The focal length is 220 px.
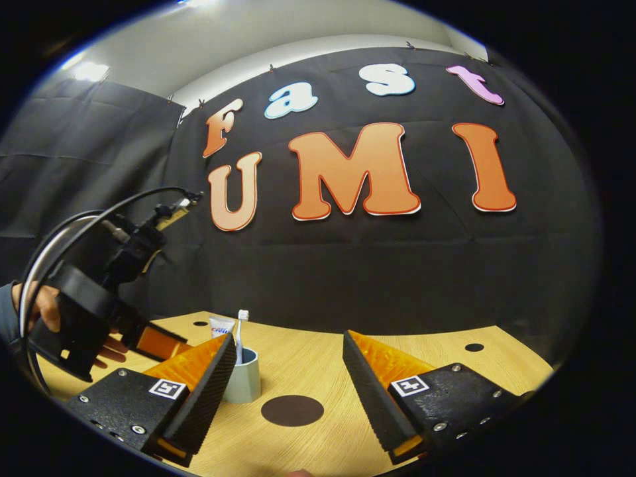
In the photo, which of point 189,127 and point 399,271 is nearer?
point 399,271

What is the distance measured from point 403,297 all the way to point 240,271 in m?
0.558

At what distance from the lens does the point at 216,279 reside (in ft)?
2.541

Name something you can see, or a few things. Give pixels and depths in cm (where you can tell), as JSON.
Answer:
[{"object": "coaster", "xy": [293, 410]}, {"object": "cup", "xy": [243, 377], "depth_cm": 26.2}]

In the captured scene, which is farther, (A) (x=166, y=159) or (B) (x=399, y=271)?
(A) (x=166, y=159)

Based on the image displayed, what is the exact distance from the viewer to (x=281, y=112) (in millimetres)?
665

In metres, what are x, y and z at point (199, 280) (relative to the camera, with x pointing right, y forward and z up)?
(-0.506, 0.800, -0.207)

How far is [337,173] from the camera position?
0.588 meters

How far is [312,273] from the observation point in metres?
0.631

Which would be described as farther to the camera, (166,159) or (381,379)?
(166,159)

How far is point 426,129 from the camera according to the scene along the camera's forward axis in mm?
481

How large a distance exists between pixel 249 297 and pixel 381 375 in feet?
2.328

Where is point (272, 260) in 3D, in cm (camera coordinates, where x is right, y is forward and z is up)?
(-14.7, 68.0, -8.0)

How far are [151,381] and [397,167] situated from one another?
2.047 feet

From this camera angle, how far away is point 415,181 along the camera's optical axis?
1.666 ft

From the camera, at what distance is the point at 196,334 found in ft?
1.696

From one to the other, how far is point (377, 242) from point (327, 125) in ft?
1.449

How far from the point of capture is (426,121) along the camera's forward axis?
0.479m
